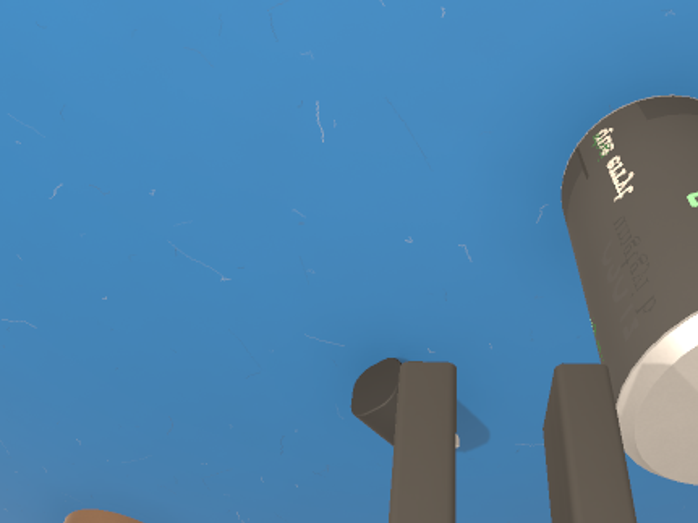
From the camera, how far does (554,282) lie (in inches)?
10.31

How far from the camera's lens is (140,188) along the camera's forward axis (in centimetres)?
25.7

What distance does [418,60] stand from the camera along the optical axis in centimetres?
21.5

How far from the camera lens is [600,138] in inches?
8.16

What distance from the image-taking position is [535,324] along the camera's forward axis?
276 millimetres

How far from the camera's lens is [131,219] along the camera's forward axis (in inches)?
10.49

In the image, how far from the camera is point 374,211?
0.25m

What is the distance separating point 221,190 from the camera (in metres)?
0.25
